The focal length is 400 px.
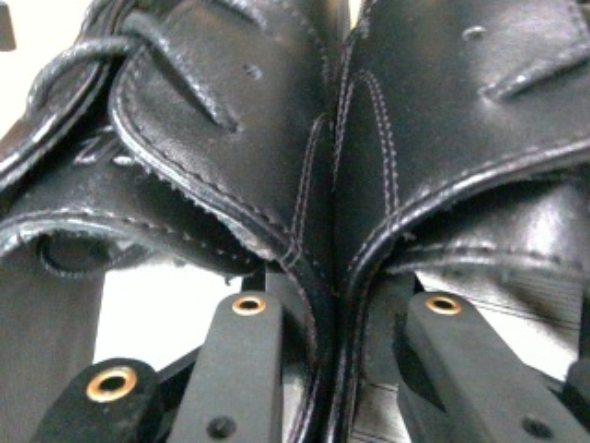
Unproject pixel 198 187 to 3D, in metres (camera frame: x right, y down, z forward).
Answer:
(-0.019, -0.007, 0.079)

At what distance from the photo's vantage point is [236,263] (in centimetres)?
8.8

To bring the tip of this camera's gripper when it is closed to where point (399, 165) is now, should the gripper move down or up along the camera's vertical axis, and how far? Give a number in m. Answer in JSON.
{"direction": "up", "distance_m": 0.019}

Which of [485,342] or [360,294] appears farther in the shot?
[360,294]

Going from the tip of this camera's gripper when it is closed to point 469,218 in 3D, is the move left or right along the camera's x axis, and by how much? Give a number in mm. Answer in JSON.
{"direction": "right", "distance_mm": 28}

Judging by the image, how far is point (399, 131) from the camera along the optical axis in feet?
0.324

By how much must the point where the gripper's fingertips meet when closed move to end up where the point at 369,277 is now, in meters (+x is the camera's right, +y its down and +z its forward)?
(0.009, 0.006, -0.025)

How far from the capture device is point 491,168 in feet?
0.255

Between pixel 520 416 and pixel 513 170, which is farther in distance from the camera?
pixel 513 170

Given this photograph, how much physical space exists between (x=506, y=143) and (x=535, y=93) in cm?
1.5

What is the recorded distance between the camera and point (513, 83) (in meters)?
0.086

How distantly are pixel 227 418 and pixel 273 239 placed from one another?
0.126ft

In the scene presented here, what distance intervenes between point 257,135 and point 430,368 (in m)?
0.061

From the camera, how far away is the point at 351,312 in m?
0.087

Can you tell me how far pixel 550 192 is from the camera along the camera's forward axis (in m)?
0.077

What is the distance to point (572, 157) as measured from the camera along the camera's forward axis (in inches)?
2.91

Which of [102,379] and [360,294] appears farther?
[360,294]

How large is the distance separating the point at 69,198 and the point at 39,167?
0.015 metres

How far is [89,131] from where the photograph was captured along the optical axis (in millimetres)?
89

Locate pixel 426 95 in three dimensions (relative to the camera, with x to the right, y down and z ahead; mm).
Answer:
(33, -32, 101)

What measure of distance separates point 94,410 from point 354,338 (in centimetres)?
5.2

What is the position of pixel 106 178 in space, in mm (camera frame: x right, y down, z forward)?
(-39, -9, 82)

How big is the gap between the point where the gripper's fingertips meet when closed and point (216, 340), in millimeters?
52

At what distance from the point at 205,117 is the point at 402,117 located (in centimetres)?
5.0

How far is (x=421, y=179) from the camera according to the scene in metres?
0.085
